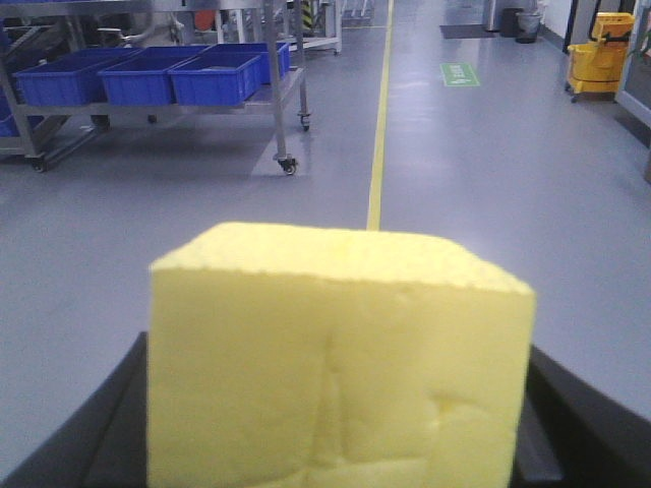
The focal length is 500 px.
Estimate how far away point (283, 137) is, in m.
2.651
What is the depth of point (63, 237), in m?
2.186
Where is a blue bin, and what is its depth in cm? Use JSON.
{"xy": [216, 78], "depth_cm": 248.9}
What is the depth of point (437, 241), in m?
0.098
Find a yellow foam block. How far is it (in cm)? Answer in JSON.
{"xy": [321, 358], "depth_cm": 7.6}
